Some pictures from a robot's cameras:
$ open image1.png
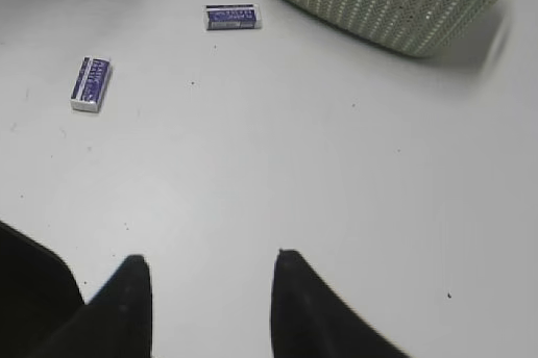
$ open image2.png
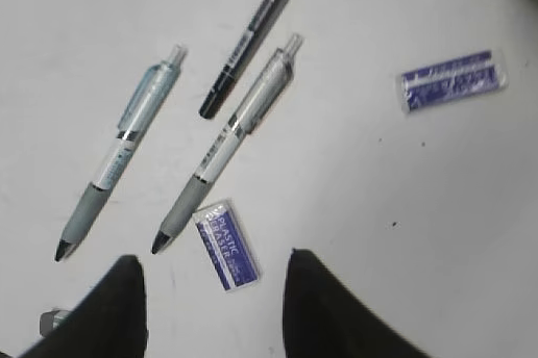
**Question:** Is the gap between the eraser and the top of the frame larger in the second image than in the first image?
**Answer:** Yes

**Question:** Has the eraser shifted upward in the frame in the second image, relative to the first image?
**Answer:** No

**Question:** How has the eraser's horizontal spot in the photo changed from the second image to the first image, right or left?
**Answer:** Left

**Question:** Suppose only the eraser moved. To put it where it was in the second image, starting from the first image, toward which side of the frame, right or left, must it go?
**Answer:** Right

